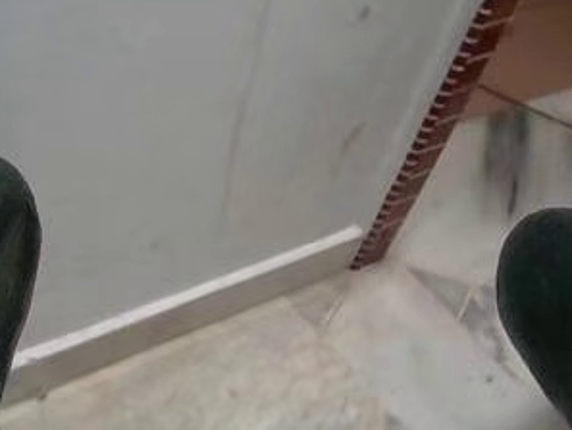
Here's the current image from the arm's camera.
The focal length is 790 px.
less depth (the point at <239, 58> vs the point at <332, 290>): The point at <239, 58>
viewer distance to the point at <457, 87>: 965 millimeters
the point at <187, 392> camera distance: 979 millimeters
